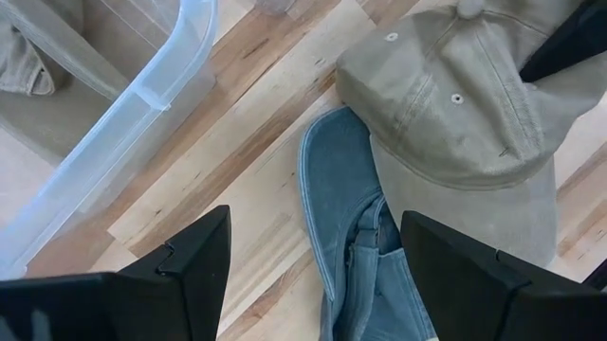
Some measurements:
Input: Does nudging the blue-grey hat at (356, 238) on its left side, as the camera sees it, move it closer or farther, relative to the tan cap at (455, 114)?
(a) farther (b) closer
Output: (b)
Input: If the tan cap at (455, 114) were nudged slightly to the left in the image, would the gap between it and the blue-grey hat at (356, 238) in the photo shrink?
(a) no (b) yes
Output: (b)
